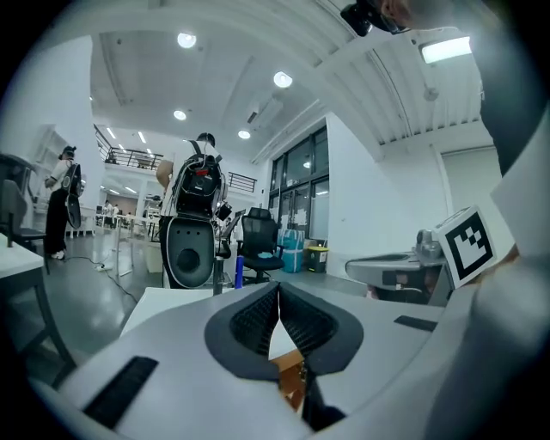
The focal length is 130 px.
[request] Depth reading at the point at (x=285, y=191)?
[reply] It's about 16.0 feet away.
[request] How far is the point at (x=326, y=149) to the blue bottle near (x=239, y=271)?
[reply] The distance is about 14.1 feet.
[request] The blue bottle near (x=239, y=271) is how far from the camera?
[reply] Looks like 1.7 feet.
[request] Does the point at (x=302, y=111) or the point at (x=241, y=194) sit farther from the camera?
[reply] The point at (x=241, y=194) sits farther back.
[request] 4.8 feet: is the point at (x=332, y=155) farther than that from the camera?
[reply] Yes
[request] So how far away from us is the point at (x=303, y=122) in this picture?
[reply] It's 12.6 feet away.
